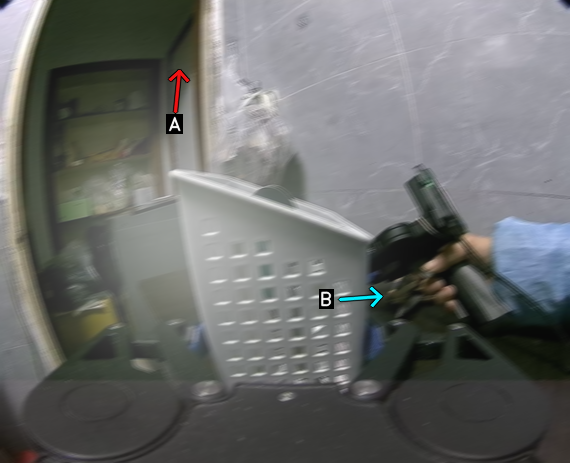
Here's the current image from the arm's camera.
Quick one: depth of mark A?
152.1 centimeters.
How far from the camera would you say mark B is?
37.5 centimeters.
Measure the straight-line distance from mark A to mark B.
186.4 centimeters.
